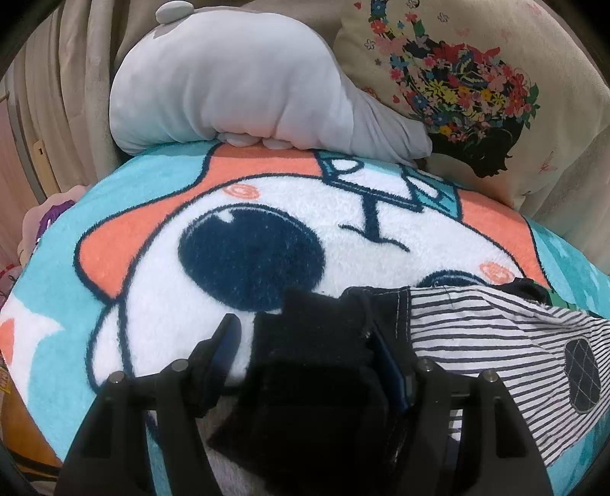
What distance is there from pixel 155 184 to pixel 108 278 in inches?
4.66

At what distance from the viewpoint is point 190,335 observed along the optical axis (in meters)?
0.105

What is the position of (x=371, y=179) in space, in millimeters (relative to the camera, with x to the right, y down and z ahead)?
(67, -74, 215)

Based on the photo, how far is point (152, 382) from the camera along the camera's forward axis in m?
0.064

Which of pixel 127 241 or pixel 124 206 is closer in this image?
pixel 127 241

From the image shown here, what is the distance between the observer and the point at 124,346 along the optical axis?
0.094 meters

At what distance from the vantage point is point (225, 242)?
0.150 meters

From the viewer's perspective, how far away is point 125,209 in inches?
6.55

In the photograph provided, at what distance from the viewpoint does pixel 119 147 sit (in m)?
0.254

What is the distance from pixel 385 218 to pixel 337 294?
8.5 centimetres

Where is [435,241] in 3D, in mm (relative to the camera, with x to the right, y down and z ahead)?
(105, -11, 164)

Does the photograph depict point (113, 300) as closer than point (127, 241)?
Yes

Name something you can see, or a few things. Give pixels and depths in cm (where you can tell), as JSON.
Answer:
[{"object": "floral pillow", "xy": [458, 76]}, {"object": "pants", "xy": [477, 328]}, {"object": "teal cartoon blanket", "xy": [160, 183], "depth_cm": 19.6}, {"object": "grey plush cushion", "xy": [236, 88], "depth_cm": 17.3}]

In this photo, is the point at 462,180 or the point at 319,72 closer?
the point at 319,72

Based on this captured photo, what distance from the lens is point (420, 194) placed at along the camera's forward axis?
20.4 cm

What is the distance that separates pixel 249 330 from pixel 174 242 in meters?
0.086

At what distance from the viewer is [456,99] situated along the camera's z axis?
14.3cm

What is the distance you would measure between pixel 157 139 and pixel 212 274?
24.1cm
